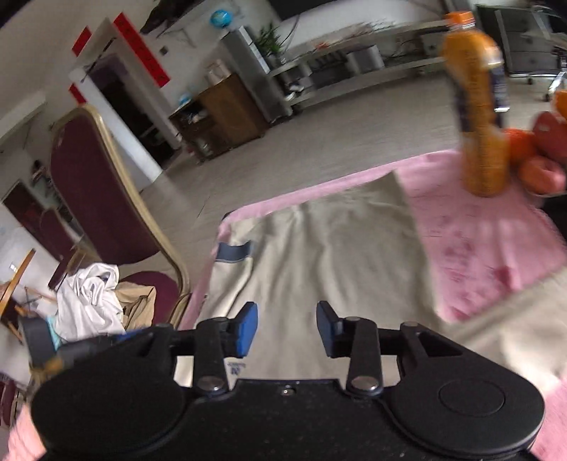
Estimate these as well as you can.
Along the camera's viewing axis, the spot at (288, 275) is 17.3 inches out.
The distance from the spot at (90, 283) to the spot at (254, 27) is 89.4 inches.
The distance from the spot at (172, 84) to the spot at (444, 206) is 109.8 inches.
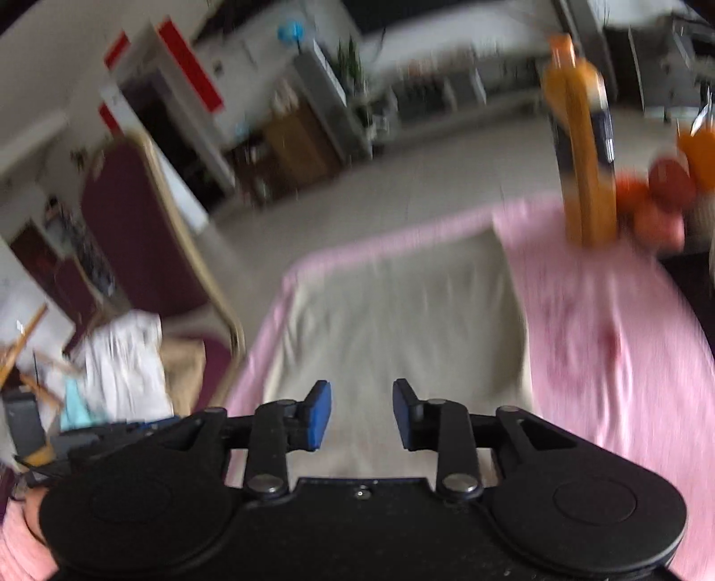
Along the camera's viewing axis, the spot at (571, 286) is 15.6 inches out.
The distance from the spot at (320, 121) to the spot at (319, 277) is 74.0 inches.
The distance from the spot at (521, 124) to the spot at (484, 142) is 13.3 inches.
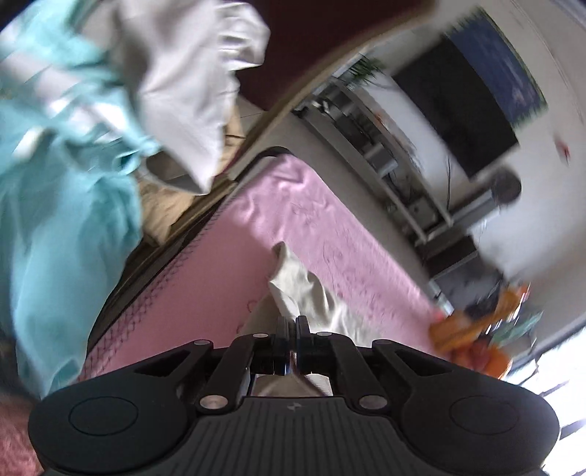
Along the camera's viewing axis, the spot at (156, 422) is 1.9 inches out.
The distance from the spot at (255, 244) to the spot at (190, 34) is 10.1 inches.
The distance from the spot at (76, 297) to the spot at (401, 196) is 99.6 inches.
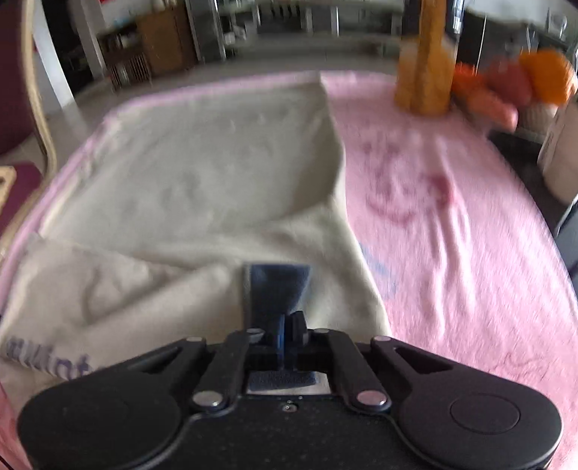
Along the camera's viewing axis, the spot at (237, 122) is 14.4 inches out.
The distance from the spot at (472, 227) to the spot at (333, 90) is 12.5 inches.
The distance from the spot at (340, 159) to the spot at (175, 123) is 10.7 inches.
